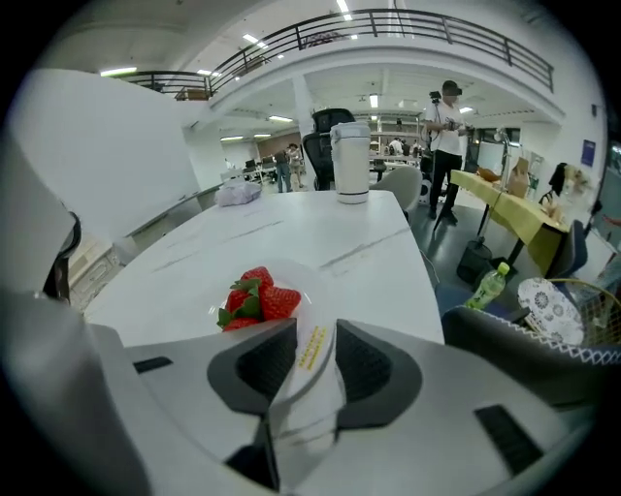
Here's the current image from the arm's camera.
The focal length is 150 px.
the point at column 420, row 224 depth from viewpoint: 1.718 m
the point at column 197, row 208 depth from viewpoint: 1.442 m
the point at column 218, row 127 depth from viewpoint: 3.410 m
the point at column 203, row 250 depth from viewpoint: 0.263 m
the point at column 316, row 379 depth from viewpoint: 0.085 m
